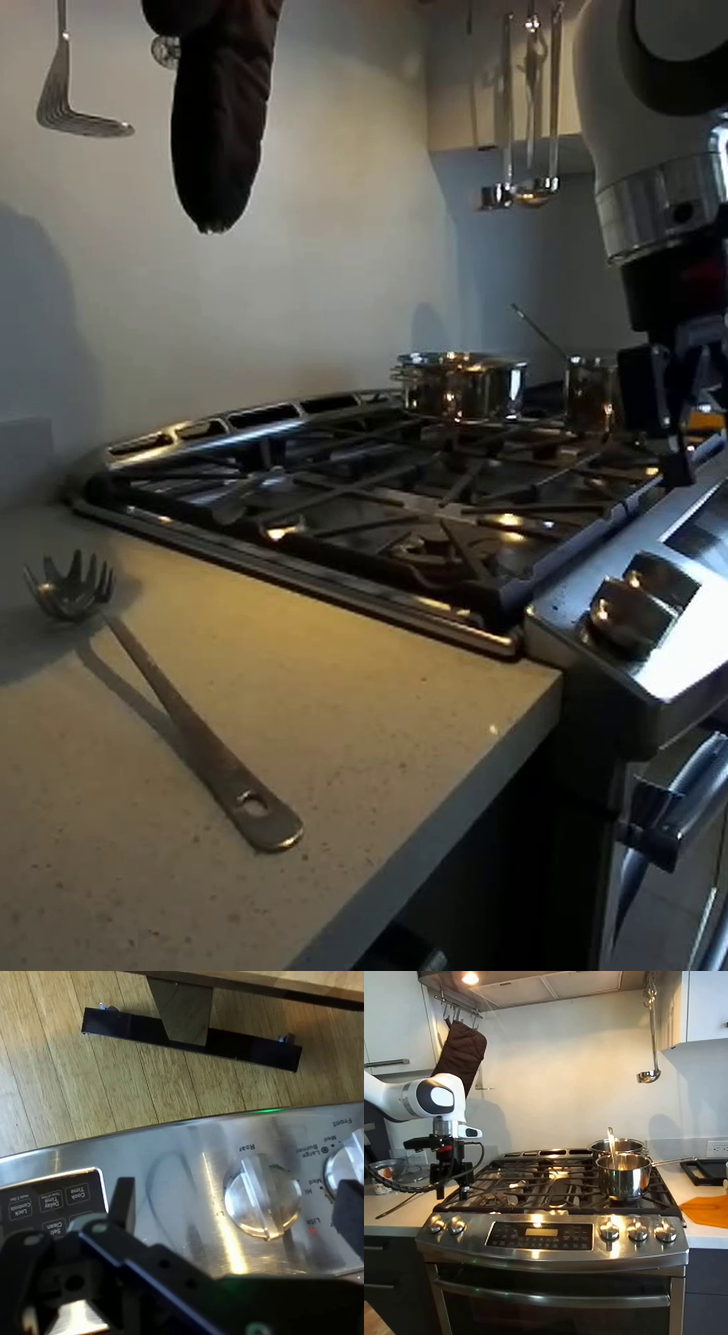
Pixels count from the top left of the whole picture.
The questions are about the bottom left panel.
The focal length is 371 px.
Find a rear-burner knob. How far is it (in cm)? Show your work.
Pixel: (262, 1195)
Edges: (231, 1177), (293, 1221)
Size in pixels = √((293 − 231)² + (1221 − 1177)²) = 76 px
True size ≈ 5.0 cm
Distance from the camera = focal length × true size ÷ size in pixels = 371 × 5.0 ÷ 76 = 24.4 cm
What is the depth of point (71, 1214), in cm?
28.9
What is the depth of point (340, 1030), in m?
1.162
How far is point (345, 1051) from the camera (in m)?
1.164
